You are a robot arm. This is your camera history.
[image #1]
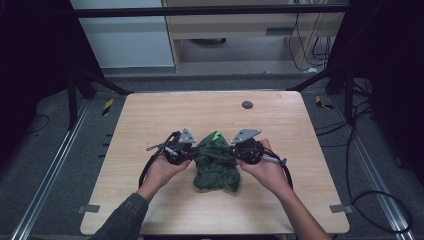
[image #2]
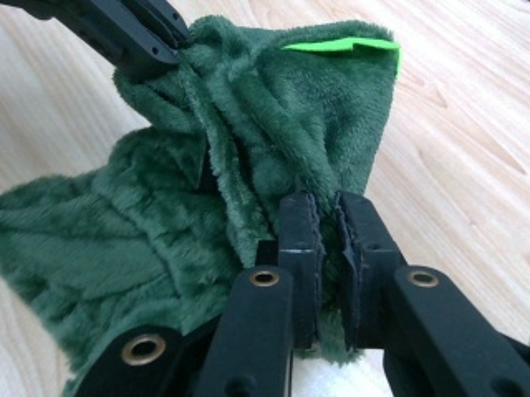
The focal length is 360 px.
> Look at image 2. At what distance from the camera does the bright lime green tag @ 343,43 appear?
The distance between the camera and the bright lime green tag @ 343,43 comes out to 5.0 in.
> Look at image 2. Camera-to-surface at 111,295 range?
The camera is separated from the surface at 111,295 by 6.4 in.
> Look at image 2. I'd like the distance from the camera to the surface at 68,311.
The estimated depth of the surface at 68,311 from the camera is 6.4 in.
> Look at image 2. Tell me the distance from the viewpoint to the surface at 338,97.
The camera sees the surface at 338,97 at a depth of 4.9 in.
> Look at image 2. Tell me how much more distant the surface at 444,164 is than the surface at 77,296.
The camera's distance to the surface at 444,164 is greater than its distance to the surface at 77,296 by 2.7 in.
